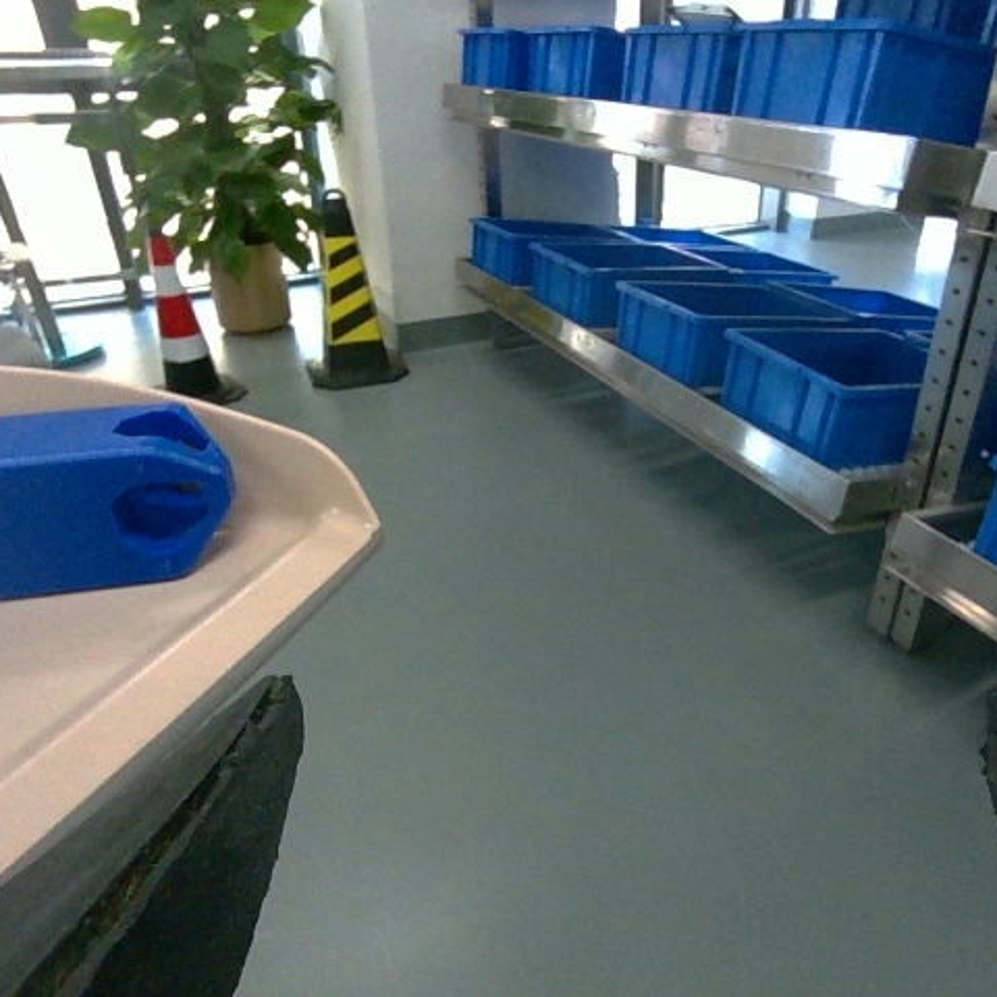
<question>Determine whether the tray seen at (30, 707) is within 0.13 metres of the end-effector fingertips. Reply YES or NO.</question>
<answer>NO</answer>
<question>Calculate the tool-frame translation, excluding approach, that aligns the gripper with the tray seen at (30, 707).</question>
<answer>left by 0.152 metres, then down by 0.086 metres</answer>
